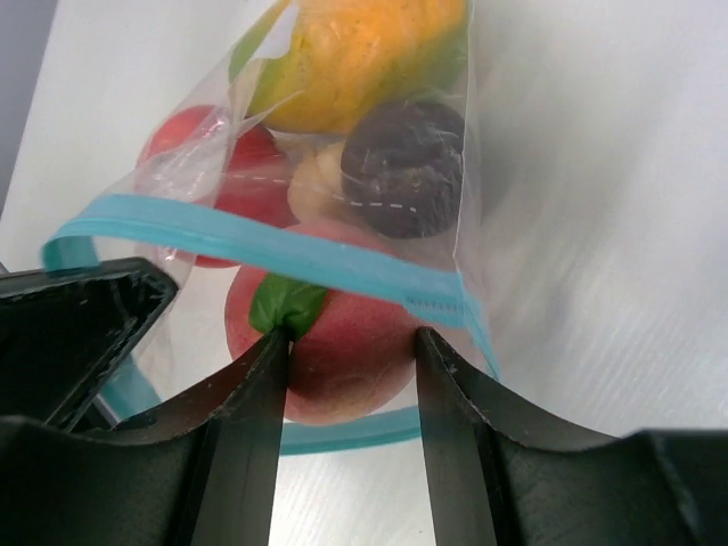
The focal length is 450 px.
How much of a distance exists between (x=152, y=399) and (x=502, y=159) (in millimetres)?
159

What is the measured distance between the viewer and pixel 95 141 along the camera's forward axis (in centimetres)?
36.9

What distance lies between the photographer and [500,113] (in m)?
0.189

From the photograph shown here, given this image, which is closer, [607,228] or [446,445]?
[446,445]

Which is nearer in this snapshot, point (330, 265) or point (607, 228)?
point (330, 265)

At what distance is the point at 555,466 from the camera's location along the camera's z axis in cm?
4.6

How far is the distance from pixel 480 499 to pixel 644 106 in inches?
6.13

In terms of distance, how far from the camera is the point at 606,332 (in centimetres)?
16.3

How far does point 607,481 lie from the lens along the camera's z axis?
0.137 ft

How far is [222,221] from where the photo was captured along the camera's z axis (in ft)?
0.341

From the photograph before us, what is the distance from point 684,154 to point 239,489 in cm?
17.3

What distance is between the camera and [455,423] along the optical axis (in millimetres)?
90

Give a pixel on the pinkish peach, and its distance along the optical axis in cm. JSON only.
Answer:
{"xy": [342, 364], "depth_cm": 12.8}

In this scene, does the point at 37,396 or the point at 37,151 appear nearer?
the point at 37,396

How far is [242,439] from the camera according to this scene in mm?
84

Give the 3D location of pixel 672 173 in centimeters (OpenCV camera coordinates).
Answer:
(10.8, -3.5, 15.5)

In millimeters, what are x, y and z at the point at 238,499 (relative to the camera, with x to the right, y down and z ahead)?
(-23, 42, 82)

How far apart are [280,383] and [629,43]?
17.3 cm

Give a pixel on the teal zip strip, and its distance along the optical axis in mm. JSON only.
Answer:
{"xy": [285, 255], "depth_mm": 103}
